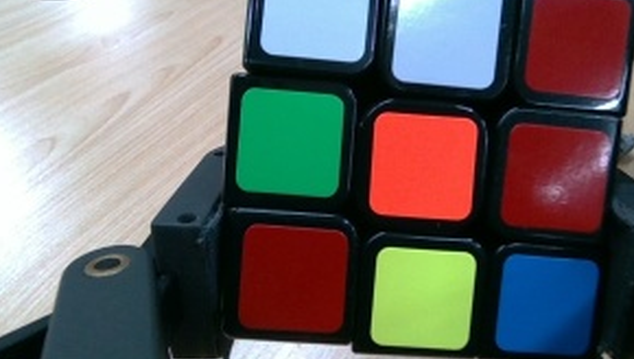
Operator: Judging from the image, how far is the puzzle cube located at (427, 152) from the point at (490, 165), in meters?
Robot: 0.011 meters
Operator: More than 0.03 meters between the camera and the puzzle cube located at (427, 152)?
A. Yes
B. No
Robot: A
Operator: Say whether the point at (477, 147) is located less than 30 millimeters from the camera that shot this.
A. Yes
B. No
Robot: B
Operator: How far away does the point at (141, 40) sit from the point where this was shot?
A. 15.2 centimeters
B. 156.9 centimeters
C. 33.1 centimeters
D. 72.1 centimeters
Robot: C
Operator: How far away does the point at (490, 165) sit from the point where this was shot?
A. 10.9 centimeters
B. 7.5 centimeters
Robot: B
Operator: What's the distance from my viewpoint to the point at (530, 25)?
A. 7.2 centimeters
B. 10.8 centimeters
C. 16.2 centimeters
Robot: A
